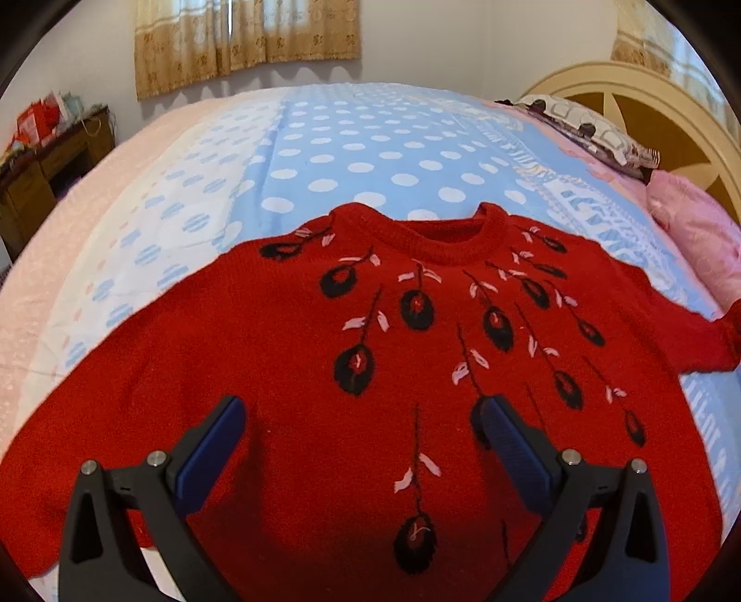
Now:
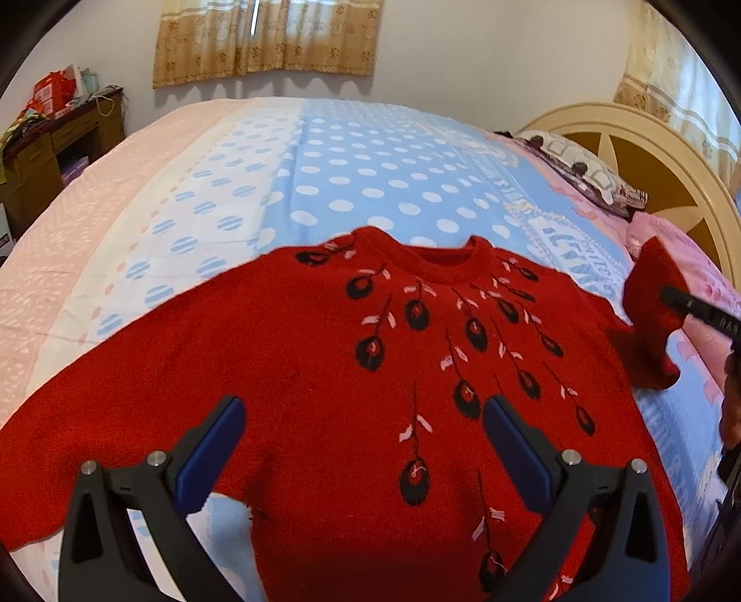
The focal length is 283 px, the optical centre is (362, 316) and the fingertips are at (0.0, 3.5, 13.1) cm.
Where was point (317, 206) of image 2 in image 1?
[295, 189]
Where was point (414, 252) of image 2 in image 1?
[411, 228]
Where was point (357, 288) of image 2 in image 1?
[336, 283]
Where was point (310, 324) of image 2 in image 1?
[276, 336]
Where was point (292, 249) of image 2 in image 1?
[257, 242]
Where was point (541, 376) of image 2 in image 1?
[582, 376]
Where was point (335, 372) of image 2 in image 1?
[311, 398]
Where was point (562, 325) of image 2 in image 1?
[600, 306]
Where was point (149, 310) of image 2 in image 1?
[108, 335]
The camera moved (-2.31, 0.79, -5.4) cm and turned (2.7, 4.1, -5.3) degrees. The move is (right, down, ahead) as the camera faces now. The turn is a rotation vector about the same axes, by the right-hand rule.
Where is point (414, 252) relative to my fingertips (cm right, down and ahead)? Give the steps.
In image 1: (411, 228)
Lens distortion: small
With the camera's turn undone = (411, 228) rotated by (-2.7, -4.1, 5.3) degrees = (397, 247)
Parallax in x = 397 − 414 = -17 px
Pixels from centre = 397 − 362 = 35 px
Depth = (focal length × move right − pixels from centre × move ahead) / parallax = (283 × (-2.31) − 35 × (-5.4)) / (-17) = (-653.73 − (-189)) / (-17) = -464.73 / (-17) = 27.3 cm
Right of the camera ≈ 5.2 cm
Down from the camera ≈ -6.3 cm
Offset = (right, down, depth) − fingertips = (5.2, -6.3, 27.3) − (0.0, 3.5, 13.1) = (5.2, -9.8, 14.2) cm
Would the fingertips close on that exact spot? no
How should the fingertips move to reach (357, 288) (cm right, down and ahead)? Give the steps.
In image 1: (336, 283)
Lens distortion: small
With the camera's turn undone = (336, 283) rotated by (-2.7, -4.1, 5.3) degrees = (318, 293)
Parallax in x = 318 − 357 = -39 px
Pixels from centre = 318 − 362 = -44 px
Depth = (focal length × move right − pixels from centre × move ahead) / parallax = (283 × (-2.31) − (-44) × (-5.4)) / (-39) = (-653.73 − 237.6) / (-39) = -891.33 / (-39) = 22.9 cm
Right of the camera = (x − centre x) × depth / focal length = (357 − 362) × 22.9 / 283 = -0.4 cm
Down from the camera = (y − centre y) × depth / focal length = (288 − 316) × 22.9 / 283 = -2.3 cm
Offset = (right, down, depth) − fingertips = (-0.4, -2.3, 22.9) − (0.0, 3.5, 13.1) = (-0.4, -5.8, 9.8) cm
Would the fingertips close on that exact spot? no
